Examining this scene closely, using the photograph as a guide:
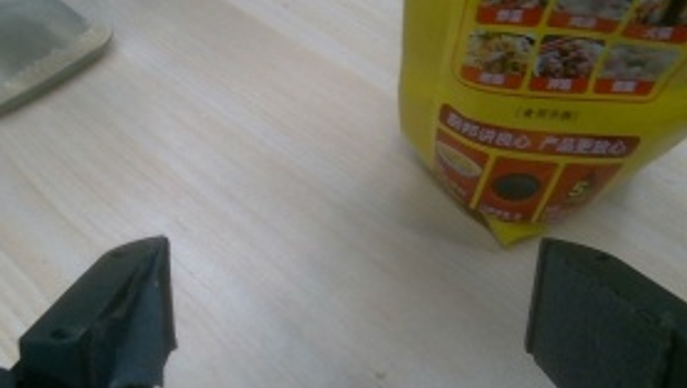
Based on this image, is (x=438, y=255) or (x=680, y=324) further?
(x=438, y=255)

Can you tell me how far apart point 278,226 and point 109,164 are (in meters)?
0.06

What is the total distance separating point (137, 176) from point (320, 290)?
7.4cm

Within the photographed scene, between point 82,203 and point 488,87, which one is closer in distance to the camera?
point 488,87

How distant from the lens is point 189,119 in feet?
0.64

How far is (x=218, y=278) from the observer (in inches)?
6.12

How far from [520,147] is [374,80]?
8.4cm

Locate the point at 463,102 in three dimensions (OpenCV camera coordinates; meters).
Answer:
(0.030, -0.023, 0.140)

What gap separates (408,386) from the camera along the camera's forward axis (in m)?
0.14

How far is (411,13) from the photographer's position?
136 mm

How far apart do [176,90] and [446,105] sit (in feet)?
0.36

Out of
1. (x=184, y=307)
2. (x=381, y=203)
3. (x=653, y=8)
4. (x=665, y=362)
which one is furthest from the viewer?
(x=381, y=203)

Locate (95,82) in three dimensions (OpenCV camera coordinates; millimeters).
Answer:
(-95, -43, 202)

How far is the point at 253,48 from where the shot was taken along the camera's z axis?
222 millimetres

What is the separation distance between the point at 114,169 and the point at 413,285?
106 mm

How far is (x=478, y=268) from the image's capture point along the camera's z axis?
0.17m

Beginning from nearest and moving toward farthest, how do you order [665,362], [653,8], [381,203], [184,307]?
[665,362] < [653,8] < [184,307] < [381,203]

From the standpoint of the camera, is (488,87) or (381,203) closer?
(488,87)

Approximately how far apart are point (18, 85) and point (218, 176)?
91 mm

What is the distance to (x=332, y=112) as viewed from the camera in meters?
0.20

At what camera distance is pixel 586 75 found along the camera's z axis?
13.2cm

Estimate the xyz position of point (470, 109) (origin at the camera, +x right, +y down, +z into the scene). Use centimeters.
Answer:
(3.2, -2.1, 14.0)

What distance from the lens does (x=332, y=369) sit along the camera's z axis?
0.465 ft
